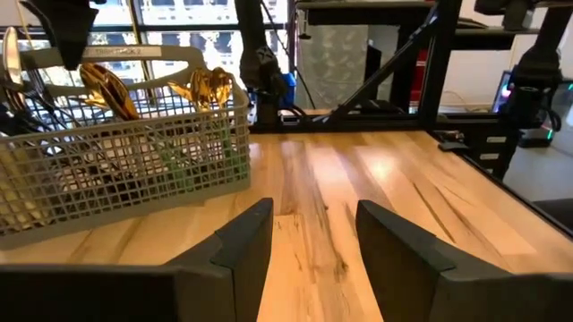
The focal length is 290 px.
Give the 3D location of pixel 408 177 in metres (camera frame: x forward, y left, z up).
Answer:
(0.473, -0.196, -0.023)

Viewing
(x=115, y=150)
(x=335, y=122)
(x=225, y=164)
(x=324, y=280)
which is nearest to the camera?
(x=324, y=280)

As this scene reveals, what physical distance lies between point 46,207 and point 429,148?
2.035 ft

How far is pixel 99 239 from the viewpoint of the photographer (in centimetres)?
34.6

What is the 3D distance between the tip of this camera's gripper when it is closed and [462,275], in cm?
5.9

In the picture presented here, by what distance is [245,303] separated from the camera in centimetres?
6.9

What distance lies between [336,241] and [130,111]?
0.299 meters

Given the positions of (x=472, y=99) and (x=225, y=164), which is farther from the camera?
(x=472, y=99)

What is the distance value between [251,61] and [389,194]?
372 millimetres

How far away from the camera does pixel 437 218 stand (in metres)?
0.376

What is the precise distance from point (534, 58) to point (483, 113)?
0.476ft

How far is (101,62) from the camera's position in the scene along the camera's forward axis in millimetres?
381

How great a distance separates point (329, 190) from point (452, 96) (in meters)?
2.948

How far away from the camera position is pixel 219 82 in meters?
0.404

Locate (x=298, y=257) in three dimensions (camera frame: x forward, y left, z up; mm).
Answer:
(320, -11, -103)

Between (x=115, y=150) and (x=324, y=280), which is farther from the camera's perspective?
(x=115, y=150)

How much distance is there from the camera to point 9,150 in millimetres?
302

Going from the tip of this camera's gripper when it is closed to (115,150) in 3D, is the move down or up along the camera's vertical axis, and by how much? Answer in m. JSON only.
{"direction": "up", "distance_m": 0.034}

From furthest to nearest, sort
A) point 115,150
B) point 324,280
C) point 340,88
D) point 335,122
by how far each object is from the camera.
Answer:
point 340,88 > point 335,122 > point 115,150 > point 324,280

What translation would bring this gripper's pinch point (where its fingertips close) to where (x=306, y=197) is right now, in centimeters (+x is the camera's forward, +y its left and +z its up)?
(31.4, -1.6, -3.0)

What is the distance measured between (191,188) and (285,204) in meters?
0.134

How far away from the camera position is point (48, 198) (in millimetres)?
336

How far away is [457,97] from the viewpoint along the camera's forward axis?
2.845 m

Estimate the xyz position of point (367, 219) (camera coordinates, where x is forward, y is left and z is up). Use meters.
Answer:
(0.092, -0.025, -0.018)

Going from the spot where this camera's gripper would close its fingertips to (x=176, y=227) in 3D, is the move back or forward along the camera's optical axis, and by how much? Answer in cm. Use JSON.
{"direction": "forward", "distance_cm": 25.6}

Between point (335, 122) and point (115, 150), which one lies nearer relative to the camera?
point (115, 150)

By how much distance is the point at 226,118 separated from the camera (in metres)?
0.374
